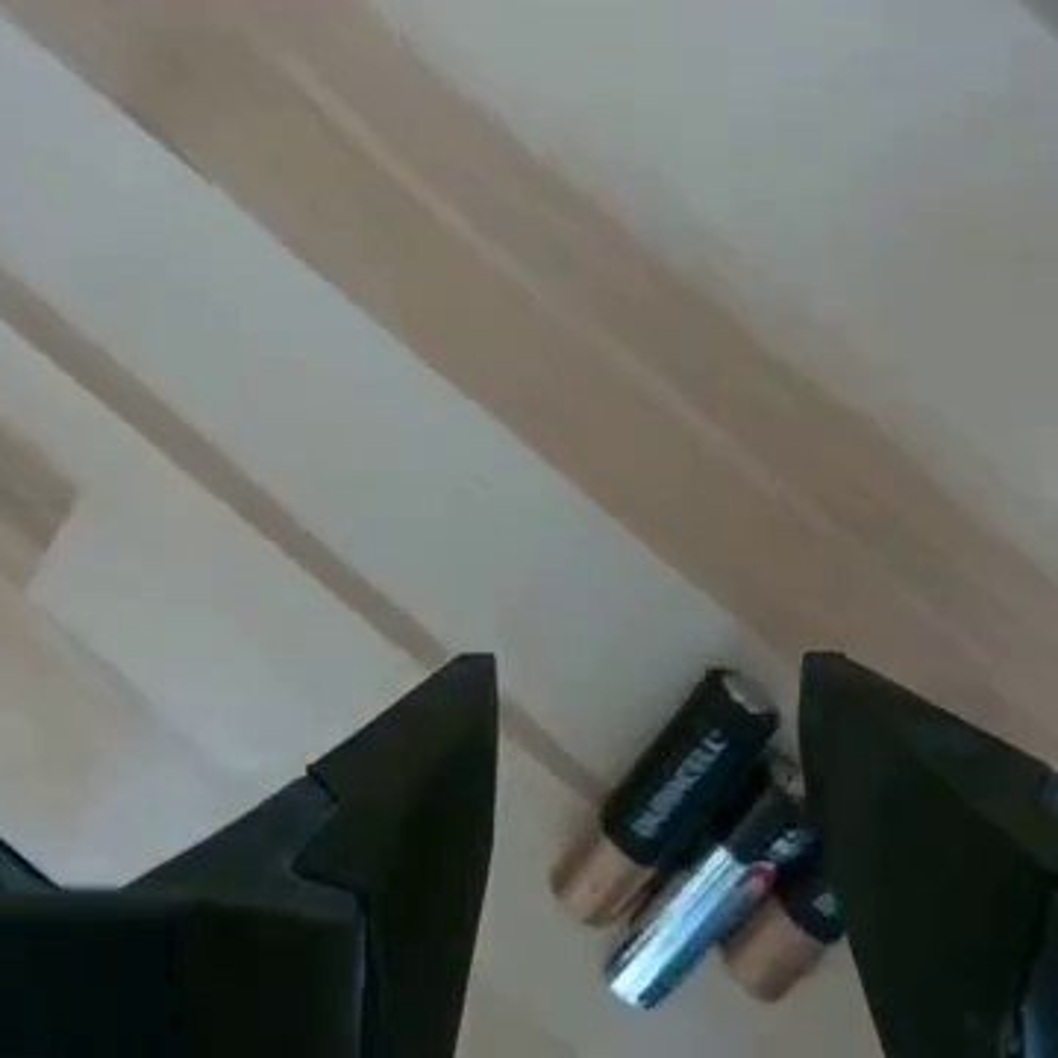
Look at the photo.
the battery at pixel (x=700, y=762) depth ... 15.8 cm
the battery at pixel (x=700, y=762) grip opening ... 1.6 cm
